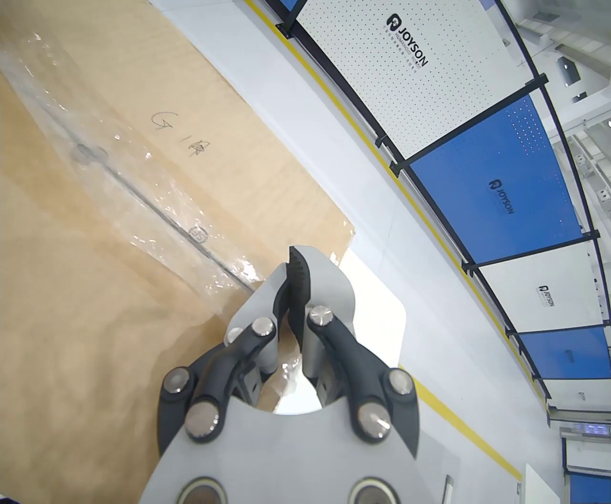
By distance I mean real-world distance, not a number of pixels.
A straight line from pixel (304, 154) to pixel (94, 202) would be 1.5 m long.
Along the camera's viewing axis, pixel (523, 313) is 2.6 m out.
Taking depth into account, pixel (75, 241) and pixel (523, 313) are 3.9 m apart.
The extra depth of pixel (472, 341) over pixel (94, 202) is 2.0 m.
